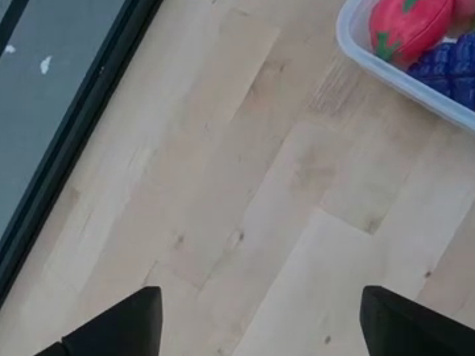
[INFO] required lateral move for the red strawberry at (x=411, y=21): right
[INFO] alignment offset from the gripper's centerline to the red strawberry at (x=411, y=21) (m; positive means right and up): 0.108, 0.092
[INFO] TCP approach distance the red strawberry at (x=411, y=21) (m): 0.207
